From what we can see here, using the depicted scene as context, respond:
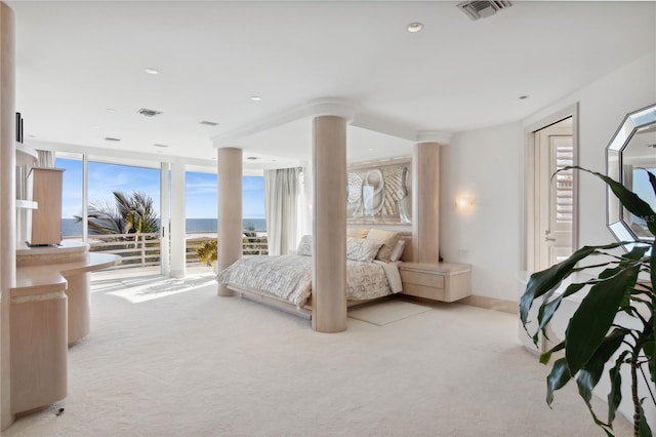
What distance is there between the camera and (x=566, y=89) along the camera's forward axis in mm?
3367

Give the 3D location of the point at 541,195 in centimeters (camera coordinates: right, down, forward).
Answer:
(261, -28, 429)

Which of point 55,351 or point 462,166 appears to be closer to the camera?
point 55,351

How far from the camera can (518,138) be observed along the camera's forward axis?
454 cm

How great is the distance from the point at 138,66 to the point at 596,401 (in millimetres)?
4179

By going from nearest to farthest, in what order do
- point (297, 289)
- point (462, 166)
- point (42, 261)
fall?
point (42, 261)
point (297, 289)
point (462, 166)

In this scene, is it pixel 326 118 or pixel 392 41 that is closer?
pixel 392 41

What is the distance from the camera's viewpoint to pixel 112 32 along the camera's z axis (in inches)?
92.1

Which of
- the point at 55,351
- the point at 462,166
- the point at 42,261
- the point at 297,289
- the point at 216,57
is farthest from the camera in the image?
the point at 462,166

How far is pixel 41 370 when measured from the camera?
7.21 ft

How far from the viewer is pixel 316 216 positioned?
12.6ft

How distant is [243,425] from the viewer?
2.09 m

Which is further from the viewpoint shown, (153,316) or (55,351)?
(153,316)

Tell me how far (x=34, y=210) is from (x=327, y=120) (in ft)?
9.92

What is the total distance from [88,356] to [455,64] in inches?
157

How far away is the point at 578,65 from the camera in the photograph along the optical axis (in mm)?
2826

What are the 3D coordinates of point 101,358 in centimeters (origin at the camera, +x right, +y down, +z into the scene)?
(-197, 122, 307)

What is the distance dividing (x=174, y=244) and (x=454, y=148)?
5.56m

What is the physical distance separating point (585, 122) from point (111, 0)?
12.7 feet

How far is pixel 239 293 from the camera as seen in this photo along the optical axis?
551cm

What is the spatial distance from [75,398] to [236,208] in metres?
3.45

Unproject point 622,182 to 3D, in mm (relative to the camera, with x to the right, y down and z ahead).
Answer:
(2328, -288, 2781)

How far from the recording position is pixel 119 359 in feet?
9.98
